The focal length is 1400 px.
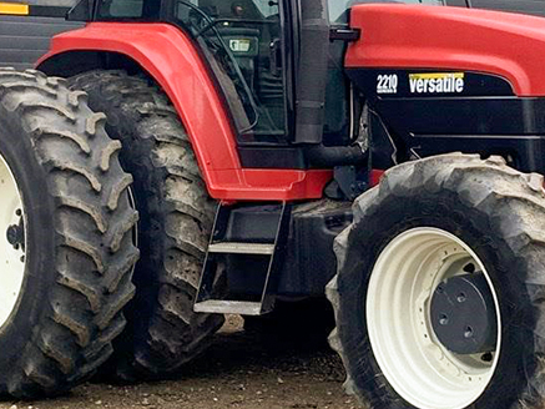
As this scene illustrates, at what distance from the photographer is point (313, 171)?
658 cm

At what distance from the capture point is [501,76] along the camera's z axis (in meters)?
5.90

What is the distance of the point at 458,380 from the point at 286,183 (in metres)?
1.51

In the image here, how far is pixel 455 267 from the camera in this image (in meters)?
5.53

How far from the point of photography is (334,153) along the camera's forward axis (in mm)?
6519

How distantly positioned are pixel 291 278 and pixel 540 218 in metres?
1.72

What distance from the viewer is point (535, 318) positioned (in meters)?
4.93

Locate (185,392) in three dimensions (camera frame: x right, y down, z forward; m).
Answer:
(-0.42, 0.90, 6.87)

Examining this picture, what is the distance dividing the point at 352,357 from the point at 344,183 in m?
1.22

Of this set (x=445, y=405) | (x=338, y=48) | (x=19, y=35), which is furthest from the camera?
(x=19, y=35)

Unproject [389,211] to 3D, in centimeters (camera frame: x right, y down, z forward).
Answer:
(46, 3, 547)

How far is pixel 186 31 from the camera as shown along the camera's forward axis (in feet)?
22.6

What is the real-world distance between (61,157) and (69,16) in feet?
5.77

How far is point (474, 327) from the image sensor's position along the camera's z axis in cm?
532

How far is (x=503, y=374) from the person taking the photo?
199 inches

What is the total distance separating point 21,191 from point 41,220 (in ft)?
0.79

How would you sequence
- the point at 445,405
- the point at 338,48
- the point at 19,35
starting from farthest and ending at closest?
the point at 19,35 → the point at 338,48 → the point at 445,405

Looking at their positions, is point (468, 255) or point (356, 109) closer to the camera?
point (468, 255)

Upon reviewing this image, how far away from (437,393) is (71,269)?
182cm

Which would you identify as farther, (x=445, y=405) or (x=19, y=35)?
(x=19, y=35)

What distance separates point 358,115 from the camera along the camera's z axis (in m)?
6.57

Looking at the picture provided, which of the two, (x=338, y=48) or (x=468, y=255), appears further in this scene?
(x=338, y=48)
